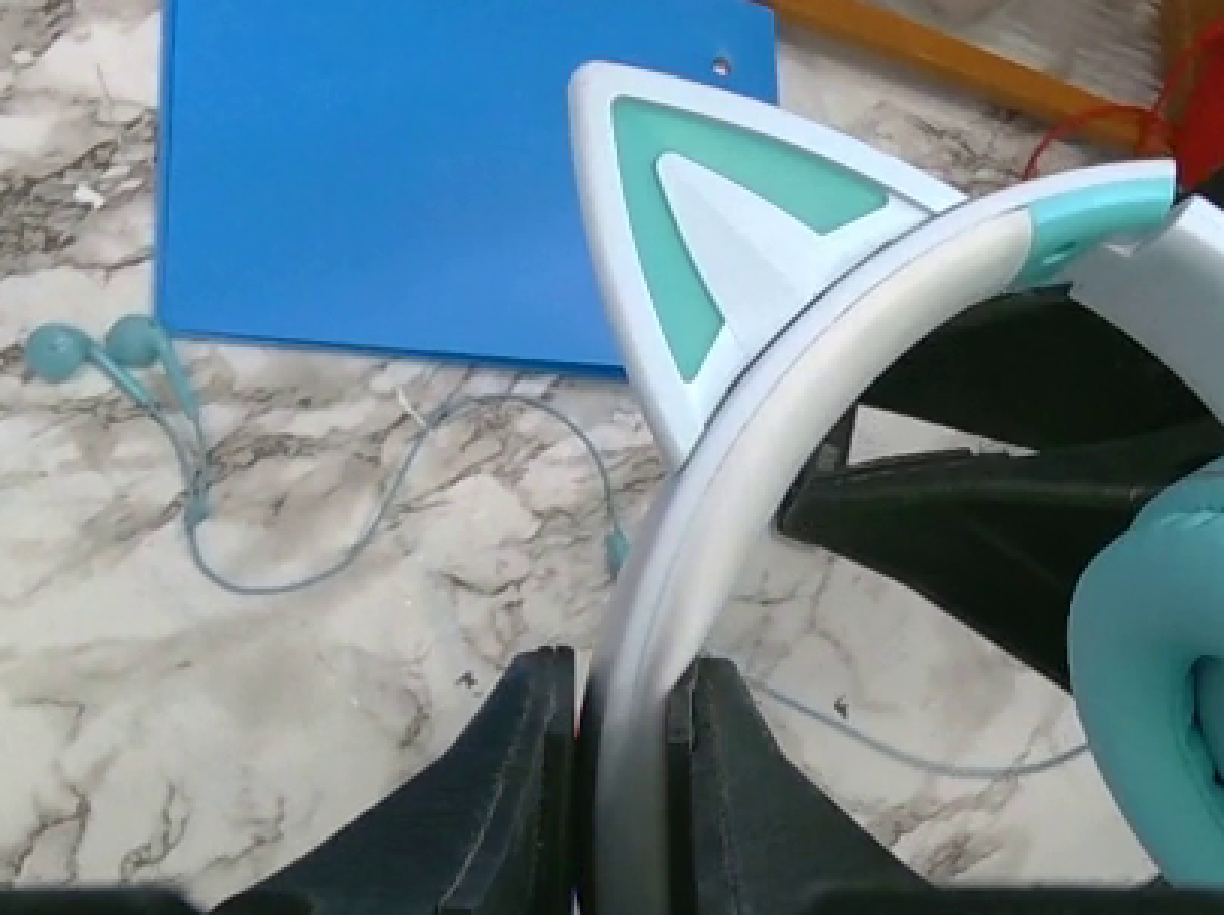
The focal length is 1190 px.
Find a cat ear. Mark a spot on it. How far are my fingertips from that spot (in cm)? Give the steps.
Where the fingertips would meet: pixel (633, 684), depth ≈ 14.9 cm
Cat ear: pixel (726, 203), depth ≈ 14.6 cm
Ahead = object depth - fingertip depth = 14.6 - 14.9 = -0.3 cm
Right of the fingertips ≈ 1.2 cm
Down from the fingertips ≈ -5.9 cm
Straight-line distance = sqrt(ahead^2 + right^2 + down^2) = sqrt((-0.3)^2 + 1.2^2 + (-5.9)^2) = 6.0 cm
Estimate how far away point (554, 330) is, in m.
0.425
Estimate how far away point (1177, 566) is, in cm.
15.7
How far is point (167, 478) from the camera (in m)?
0.368
